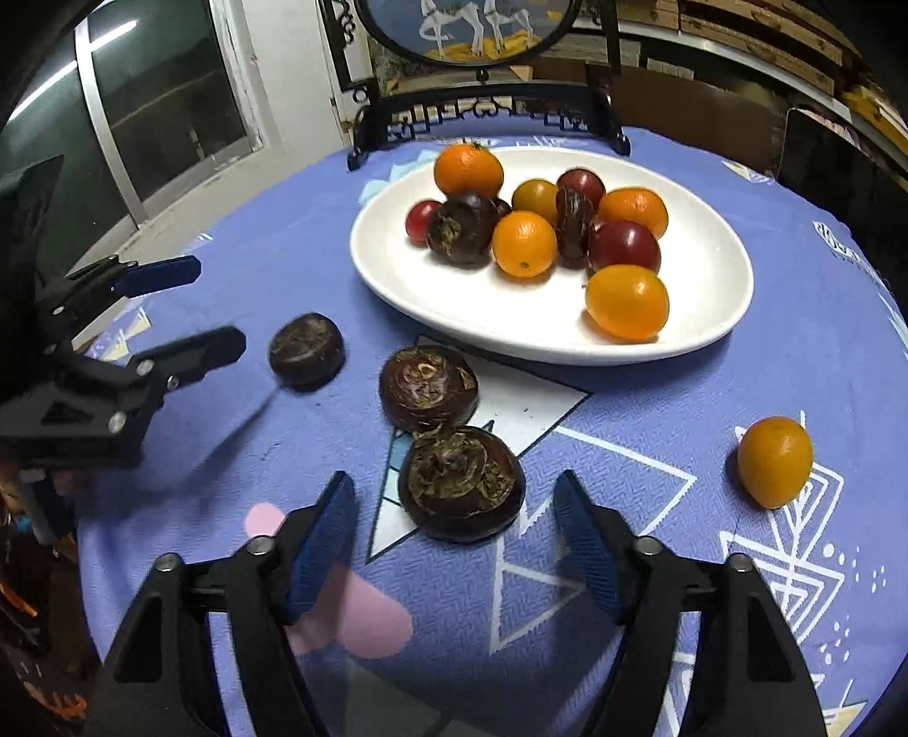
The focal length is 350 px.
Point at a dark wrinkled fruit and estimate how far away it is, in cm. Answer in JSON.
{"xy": [427, 385], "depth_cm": 13.5}
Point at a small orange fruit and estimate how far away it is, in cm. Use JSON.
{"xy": [465, 167], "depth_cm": 17.9}
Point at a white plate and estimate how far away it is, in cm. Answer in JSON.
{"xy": [707, 275], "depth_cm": 16.8}
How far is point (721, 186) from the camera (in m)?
0.287
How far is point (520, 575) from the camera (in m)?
0.106
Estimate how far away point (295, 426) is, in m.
0.155
